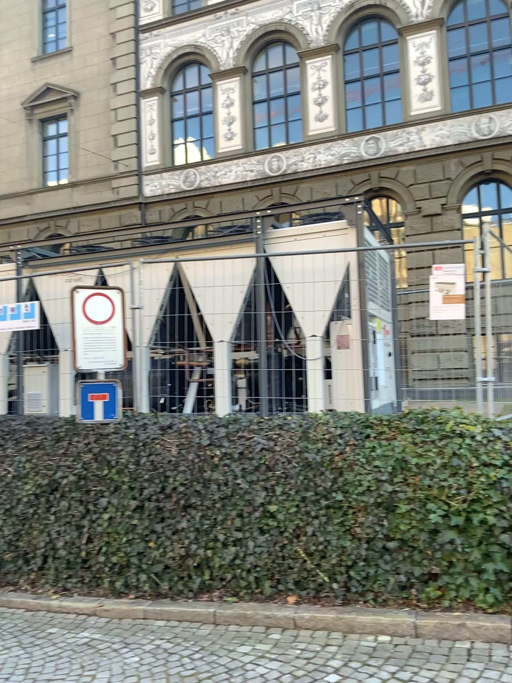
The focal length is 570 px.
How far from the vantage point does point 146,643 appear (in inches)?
152

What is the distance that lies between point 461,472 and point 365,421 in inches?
32.2

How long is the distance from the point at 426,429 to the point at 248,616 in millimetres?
1888

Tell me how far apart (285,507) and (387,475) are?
0.82 m

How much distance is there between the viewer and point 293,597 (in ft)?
14.0

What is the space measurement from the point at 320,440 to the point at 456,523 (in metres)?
1.13

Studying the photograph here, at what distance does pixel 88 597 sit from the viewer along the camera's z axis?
4738mm

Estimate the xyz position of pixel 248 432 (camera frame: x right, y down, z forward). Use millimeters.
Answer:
(-57, 816, 4711)

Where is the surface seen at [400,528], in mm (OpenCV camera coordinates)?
(1022, 1368, 3992)

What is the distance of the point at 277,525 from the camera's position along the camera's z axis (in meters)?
4.35

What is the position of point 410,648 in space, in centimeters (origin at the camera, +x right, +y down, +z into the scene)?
(97, 195, 351)

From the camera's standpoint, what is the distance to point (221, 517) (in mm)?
4543

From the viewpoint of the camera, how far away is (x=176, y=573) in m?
4.66

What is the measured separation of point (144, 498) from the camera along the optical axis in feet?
15.9

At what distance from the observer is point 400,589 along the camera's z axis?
399 cm

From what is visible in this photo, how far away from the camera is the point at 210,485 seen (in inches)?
183
